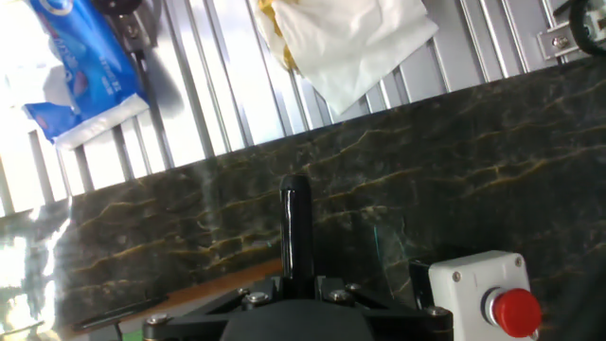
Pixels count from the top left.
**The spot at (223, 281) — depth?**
0.394 metres.

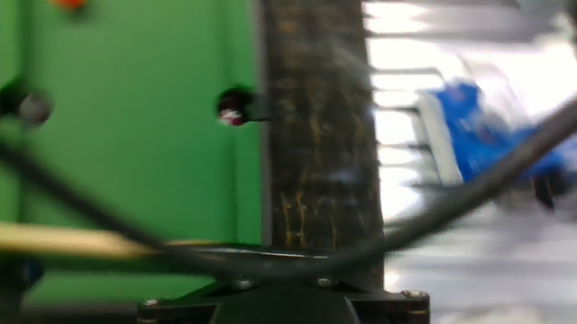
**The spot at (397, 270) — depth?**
0.409 metres.

